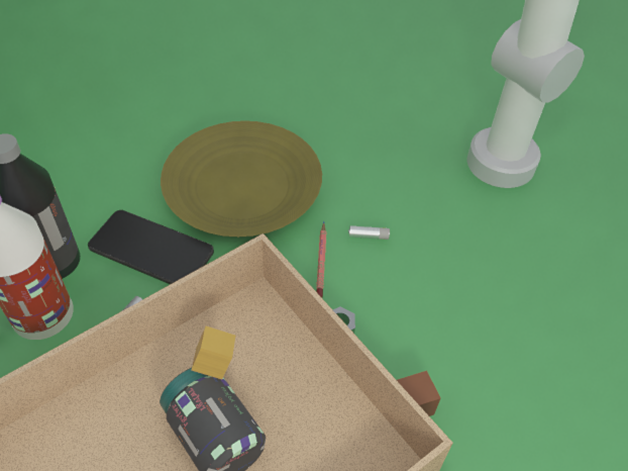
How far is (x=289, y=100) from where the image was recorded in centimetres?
100.9

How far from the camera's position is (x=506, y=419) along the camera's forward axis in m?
0.692

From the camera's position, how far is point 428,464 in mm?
591

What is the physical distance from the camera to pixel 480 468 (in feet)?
2.162

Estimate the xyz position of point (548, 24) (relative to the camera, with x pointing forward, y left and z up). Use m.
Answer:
(0.722, -0.255, 0.229)

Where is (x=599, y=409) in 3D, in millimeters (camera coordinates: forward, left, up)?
(703, -299, -183)

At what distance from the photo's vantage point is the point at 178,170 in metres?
0.885

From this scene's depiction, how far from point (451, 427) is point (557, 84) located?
0.414 m

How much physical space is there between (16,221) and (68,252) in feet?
0.478

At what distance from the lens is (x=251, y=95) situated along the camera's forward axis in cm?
101.4

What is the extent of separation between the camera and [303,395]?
2.290ft

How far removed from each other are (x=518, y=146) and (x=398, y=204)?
173 millimetres

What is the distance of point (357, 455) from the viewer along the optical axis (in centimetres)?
66.0

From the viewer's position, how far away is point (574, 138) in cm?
97.2

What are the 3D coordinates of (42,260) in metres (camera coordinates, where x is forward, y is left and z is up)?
(0.664, 0.277, -0.025)

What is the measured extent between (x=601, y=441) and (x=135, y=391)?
48.3 cm
